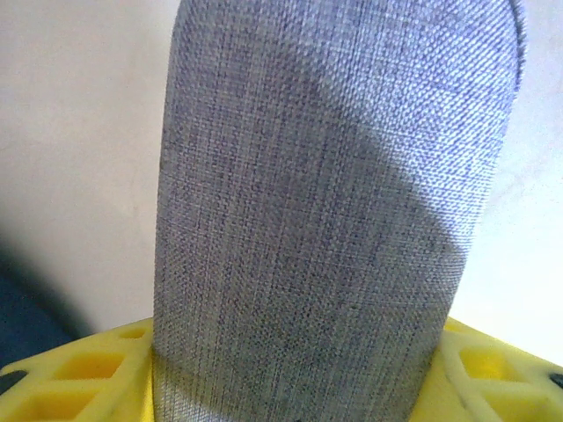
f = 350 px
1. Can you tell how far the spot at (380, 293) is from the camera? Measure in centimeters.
6.1
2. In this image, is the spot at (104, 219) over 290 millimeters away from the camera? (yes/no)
no
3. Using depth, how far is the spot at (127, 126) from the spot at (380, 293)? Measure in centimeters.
13.3
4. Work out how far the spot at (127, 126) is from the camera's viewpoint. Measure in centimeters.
15.0
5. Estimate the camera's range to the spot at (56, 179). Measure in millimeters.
174
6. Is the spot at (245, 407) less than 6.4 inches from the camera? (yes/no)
yes
